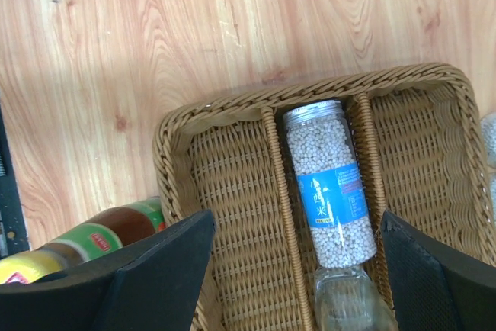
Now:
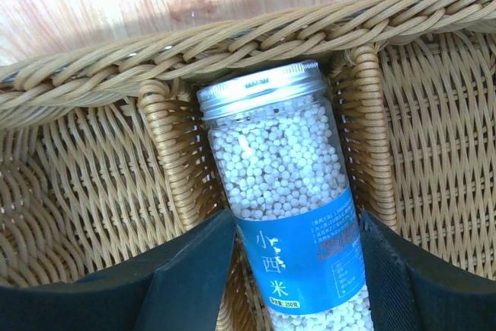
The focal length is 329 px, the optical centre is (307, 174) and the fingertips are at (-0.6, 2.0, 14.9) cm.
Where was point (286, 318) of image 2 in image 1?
[323, 233]
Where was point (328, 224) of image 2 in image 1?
[346, 175]
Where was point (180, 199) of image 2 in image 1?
[278, 172]
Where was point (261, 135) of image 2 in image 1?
[312, 137]
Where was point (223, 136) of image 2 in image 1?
[293, 137]
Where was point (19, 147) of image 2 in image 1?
[183, 145]
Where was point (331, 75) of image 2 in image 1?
[345, 110]
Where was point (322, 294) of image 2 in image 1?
[344, 214]
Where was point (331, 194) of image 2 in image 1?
[346, 165]
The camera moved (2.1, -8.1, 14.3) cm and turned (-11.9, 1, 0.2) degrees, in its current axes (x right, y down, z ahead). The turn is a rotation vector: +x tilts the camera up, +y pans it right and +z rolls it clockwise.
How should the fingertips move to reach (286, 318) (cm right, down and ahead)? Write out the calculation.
Match in image 1: (323, 233)
Lens distortion: small
Corrected for the turn = (323, 233) rotated by (11.9, -1, -0.2) degrees = (317, 164)
Parallax in y = 164 - 318 = -154 px
Pixels from centre = 164 - 174 = -10 px
Depth = (focal length * move down - pixels from centre * move ahead) / parallax = (329 * (-8.1) - (-10) * 14.3) / (-154) = (-2664.9 - (-143)) / (-154) = -2521.9 / (-154) = 16.4 cm
Right of the camera = (x - centre x) * depth / focal length = (286 - 307) * 16.4 / 329 = -1.0 cm
Down from the camera = (y - centre y) * depth / focal length = (318 - 174) * 16.4 / 329 = 7.2 cm
Offset = (right, down, depth) - fingertips = (-1.0, 7.2, 16.4) - (-0.6, 2.0, 14.9) = (-0.4, 5.2, 1.5) cm
Would the fingertips close on that exact spot? no
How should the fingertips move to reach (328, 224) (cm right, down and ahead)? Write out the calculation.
Match in image 1: (346, 175)
Lens distortion: small
Corrected for the turn = (346, 175) rotated by (11.9, -1, -0.2) degrees = (341, 106)
Parallax in y = 106 - 224 = -118 px
Pixels from centre = 106 - 174 = -68 px
Depth = (focal length * move down - pixels from centre * move ahead) / parallax = (329 * (-8.1) - (-68) * 14.3) / (-118) = (-2664.9 - (-972.4)) / (-118) = -1692.5 / (-118) = 14.3 cm
Right of the camera = (x - centre x) * depth / focal length = (328 - 307) * 14.3 / 329 = 0.9 cm
Down from the camera = (y - centre y) * depth / focal length = (224 - 174) * 14.3 / 329 = 2.2 cm
Offset = (right, down, depth) - fingertips = (0.9, 2.2, 14.3) - (-0.6, 2.0, 14.9) = (1.5, 0.2, -0.6) cm
Would the fingertips close on that exact spot? yes
